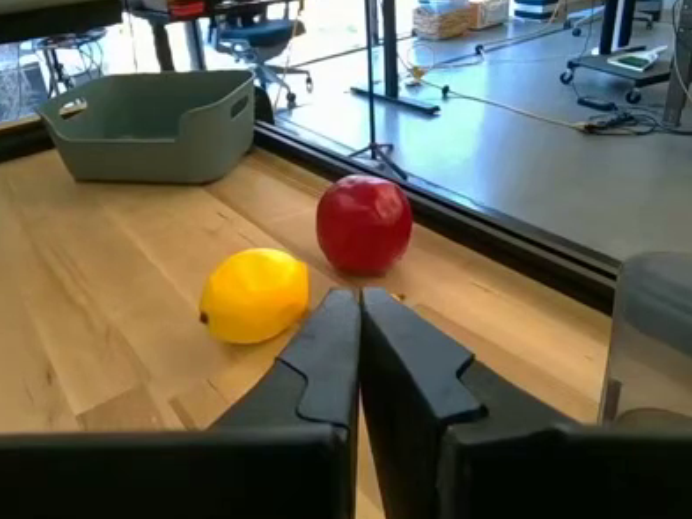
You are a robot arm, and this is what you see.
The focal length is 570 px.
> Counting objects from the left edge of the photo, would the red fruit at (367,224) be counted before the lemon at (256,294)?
no
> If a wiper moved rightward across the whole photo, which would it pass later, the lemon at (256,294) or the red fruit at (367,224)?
the red fruit
